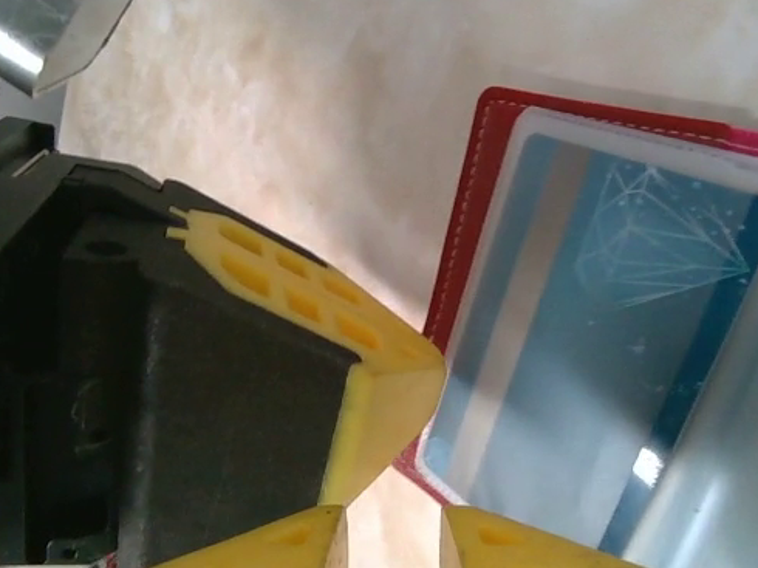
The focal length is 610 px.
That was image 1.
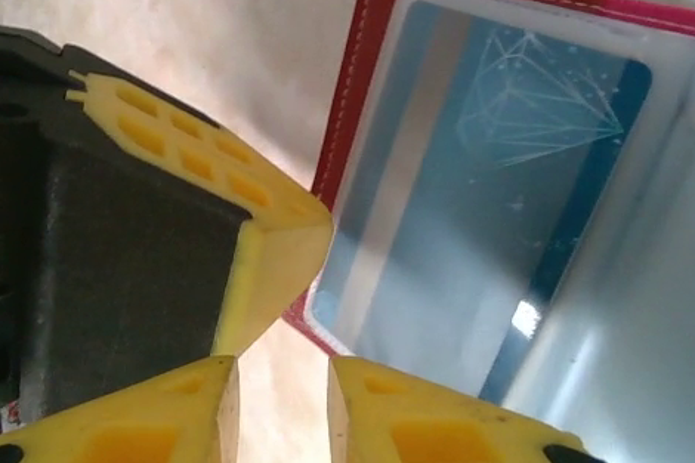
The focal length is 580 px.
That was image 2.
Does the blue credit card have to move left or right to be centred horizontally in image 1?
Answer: Left.
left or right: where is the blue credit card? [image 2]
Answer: Right.
